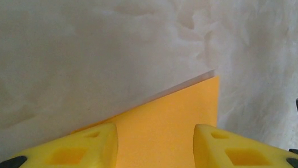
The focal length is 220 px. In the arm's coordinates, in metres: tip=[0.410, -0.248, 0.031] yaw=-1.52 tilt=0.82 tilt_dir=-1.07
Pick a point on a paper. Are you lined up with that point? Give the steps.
Paper: at (168, 125)
Going straight down, the gripper lands at: (134, 124)
Gap right in the image ≈ 0.024 m
Gap up in the image ≈ -0.008 m
Image right, in the arm's axes = (cos(yaw), sin(yaw)) = (cos(-1.52), sin(-1.52)) = (0.051, -0.999)
Image up, in the arm's axes = (-sin(yaw), cos(yaw)) = (0.999, 0.051)
Move = gap right × image right + gap up × image up = 0.024 × (0.051, -0.999) + (-0.008) × (0.999, 0.051) = (-0.007, -0.024) m
New position = tip + move = (0.410, -0.248) + (-0.007, -0.024) = (0.403, -0.272) m
Length of the move = √((-0.007)² + (-0.024)²) = 0.025 m
Lined up (within 0.02 m)? 0.025 ≥ 0.02, so no
